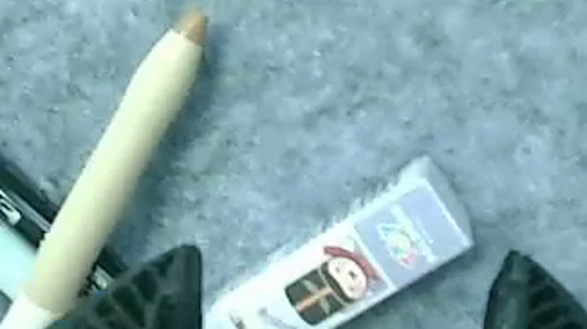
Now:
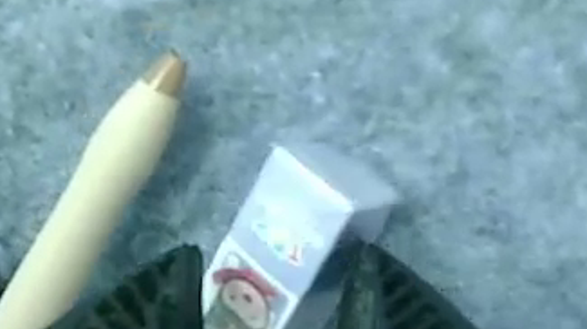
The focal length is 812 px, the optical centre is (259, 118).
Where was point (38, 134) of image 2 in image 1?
[88, 93]
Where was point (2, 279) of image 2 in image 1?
[54, 209]
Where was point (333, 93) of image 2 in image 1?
[329, 68]
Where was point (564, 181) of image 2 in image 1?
[505, 144]
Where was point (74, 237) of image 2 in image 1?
[119, 172]
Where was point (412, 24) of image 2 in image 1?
[393, 16]
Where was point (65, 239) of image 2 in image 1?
[112, 173]
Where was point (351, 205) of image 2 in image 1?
moved
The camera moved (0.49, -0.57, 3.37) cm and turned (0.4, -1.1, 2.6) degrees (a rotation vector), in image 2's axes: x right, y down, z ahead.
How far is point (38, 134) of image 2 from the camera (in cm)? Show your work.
Same point in image 1: (88, 93)
Lens distortion: small
Without the rotation = (88, 93) rotated by (-0.4, 1.1, -2.6) degrees = (103, 106)
Disparity in x = 103 - 38 = 65 px
Pixels from centre = 103 - 259 = -156 px
Depth = (focal length × move right - pixels from centre × move ahead) / disparity = (812 × 0.49 - (-156) × 3.37) / 65 = (397.88 - (-525.72)) / 65 = 923.6 / 65 = 14.2 cm
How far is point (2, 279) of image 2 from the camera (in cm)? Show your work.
Same point in image 1: (54, 209)
Lens distortion: small
Without the rotation = (54, 209) rotated by (-0.4, 1.1, -2.6) degrees = (75, 223)
Disparity in x = 75 - 2 = 73 px
Pixels from centre = 75 - 259 = -184 px
Depth = (focal length × move right - pixels from centre × move ahead) / disparity = (812 × 0.49 - (-184) × 3.37) / 73 = (397.88 - (-620.08)) / 73 = 1017.96 / 73 = 13.9 cm
